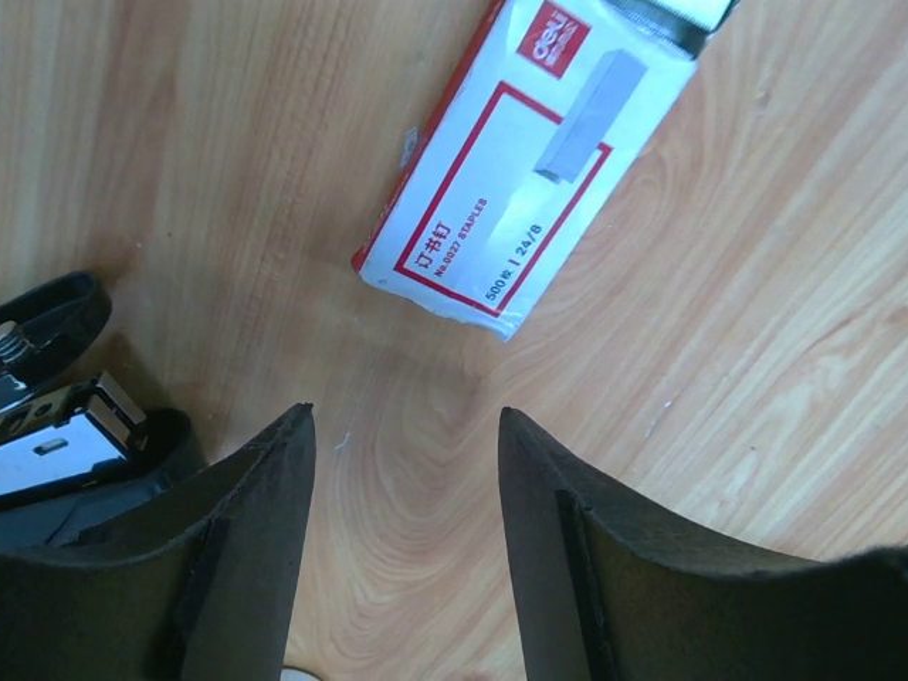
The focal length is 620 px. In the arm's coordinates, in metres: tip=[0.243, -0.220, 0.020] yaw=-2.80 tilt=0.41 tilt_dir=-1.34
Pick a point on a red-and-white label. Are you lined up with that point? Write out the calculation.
Red-and-white label: at (556, 34)
Going straight down, the gripper lands at: (403, 392)
Error right in the picture ≈ 0.026 m
Error up in the picture ≈ 0.084 m
Picture right, in the arm's axes = (cos(yaw), sin(yaw)) = (cos(-2.80), sin(-2.80)) = (-0.942, -0.335)
Picture up, in the arm's axes = (-sin(yaw), cos(yaw)) = (0.335, -0.942)
Move = error right * picture right + error up * picture up = 0.026 * (-0.942, -0.335) + 0.084 * (0.335, -0.942) = (0.004, -0.088) m
New position = tip + move = (0.243, -0.220) + (0.004, -0.088) = (0.247, -0.308) m
Distance to move = sqrt(0.004^2 + (-0.088)^2) = 0.088 m
Lined up (within 0.02 m)? 0.088 >= 0.02, so no
